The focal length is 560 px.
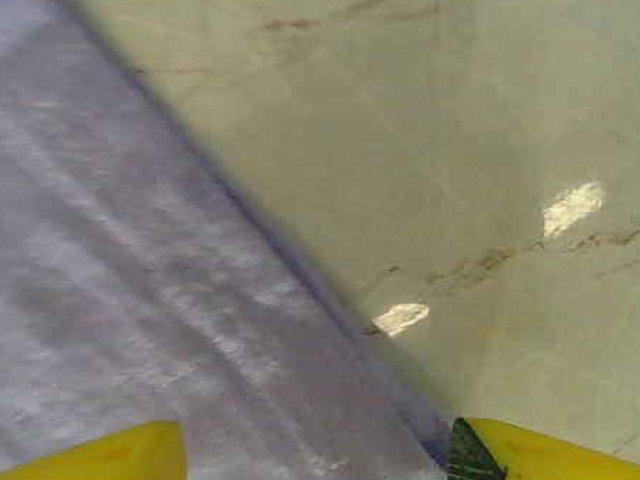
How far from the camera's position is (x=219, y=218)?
0.325 feet

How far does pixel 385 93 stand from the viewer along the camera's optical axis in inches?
3.50

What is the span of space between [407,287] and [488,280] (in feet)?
0.047

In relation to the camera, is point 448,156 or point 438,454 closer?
point 448,156

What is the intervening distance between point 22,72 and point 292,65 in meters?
0.046

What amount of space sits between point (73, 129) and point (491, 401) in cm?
9.2

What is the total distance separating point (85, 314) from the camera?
0.363 ft

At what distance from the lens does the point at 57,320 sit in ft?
0.366

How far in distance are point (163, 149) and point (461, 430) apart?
66 mm

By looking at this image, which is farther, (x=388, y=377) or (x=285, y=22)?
(x=388, y=377)

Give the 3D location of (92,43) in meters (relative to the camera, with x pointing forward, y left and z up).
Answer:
(0.089, 0.037, 0.032)

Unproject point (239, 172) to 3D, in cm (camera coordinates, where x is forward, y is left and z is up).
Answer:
(9.6, 1.4, 1.2)

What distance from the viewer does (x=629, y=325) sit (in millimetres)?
101

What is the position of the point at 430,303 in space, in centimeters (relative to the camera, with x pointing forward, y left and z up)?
(10.3, -2.0, -1.1)

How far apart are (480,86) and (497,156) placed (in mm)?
12

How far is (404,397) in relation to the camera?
11.0cm

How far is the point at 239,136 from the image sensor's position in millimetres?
94

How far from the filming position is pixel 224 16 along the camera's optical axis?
0.086 meters

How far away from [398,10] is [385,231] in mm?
36

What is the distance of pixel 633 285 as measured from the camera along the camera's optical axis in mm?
98
